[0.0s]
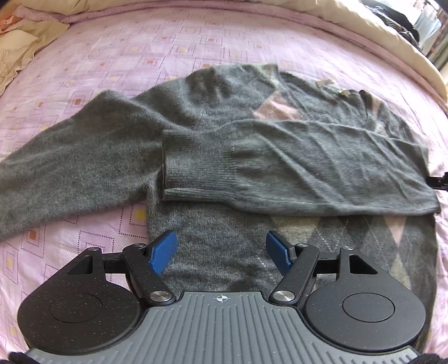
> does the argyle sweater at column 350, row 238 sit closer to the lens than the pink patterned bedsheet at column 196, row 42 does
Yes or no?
yes
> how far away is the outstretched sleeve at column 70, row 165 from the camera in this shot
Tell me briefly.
Approximately 168 millimetres.
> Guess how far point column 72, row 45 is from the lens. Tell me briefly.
Its depth is about 275 millimetres.
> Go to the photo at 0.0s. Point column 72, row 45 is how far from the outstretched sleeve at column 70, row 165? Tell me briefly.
They're about 339 millimetres apart.
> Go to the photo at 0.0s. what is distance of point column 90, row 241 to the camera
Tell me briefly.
Approximately 154 millimetres.
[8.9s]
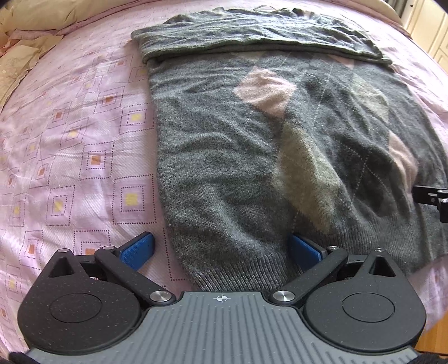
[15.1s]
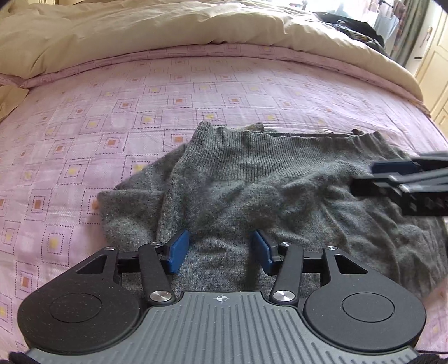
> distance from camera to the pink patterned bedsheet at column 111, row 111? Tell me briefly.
Estimated at 258 millimetres.
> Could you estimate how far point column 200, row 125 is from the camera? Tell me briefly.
It's 220 millimetres away.
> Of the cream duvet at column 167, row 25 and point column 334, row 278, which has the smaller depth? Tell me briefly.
Point column 334, row 278, I think.
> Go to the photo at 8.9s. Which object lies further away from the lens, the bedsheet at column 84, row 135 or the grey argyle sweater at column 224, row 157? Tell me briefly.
That would be the bedsheet.
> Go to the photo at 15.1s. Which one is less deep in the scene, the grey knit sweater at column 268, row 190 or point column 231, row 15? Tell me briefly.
That's the grey knit sweater at column 268, row 190.
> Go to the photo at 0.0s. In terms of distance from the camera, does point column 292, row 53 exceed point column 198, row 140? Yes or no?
yes
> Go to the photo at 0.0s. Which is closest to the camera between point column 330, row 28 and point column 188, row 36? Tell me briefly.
I'd say point column 188, row 36.
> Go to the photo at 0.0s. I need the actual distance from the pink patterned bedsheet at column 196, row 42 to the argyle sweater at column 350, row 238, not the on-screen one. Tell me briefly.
Roughly 350 millimetres in a straight line.
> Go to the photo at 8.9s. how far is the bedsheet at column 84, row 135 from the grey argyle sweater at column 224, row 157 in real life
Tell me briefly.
148 millimetres or so.
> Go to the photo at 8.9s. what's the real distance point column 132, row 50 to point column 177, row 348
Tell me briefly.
Looks like 347 millimetres.
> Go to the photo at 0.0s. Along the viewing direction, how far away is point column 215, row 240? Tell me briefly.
Depth: 162 millimetres.
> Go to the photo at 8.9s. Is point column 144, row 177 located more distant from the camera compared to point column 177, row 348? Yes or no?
yes
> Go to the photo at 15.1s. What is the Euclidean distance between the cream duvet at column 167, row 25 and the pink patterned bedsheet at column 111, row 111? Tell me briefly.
Approximately 262 millimetres.
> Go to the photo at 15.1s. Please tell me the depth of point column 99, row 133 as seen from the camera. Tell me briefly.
Its depth is about 229 millimetres.
